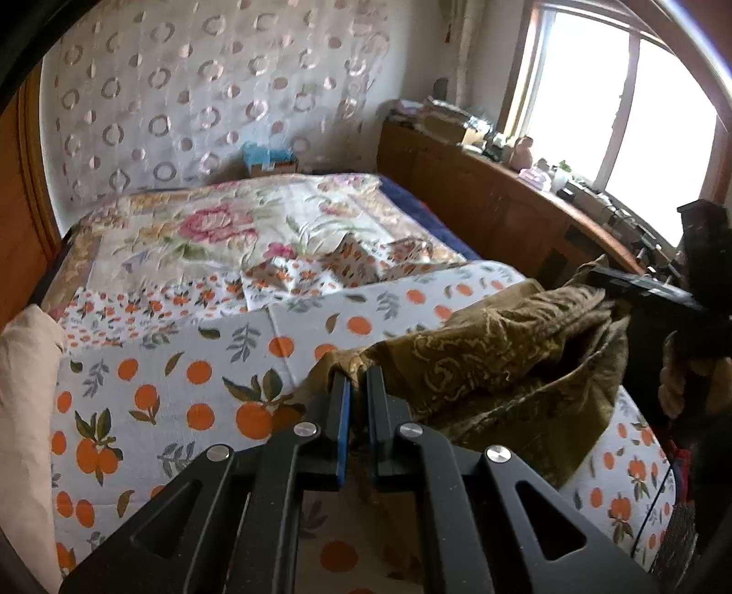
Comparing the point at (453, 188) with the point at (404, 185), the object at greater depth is the point at (404, 185).
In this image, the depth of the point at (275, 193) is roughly 3.3 feet.
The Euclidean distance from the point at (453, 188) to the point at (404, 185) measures 1.4 feet.
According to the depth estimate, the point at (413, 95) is 5.6 feet from the camera.
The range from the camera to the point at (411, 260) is 2.4 feet.
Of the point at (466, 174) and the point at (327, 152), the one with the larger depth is the point at (327, 152).
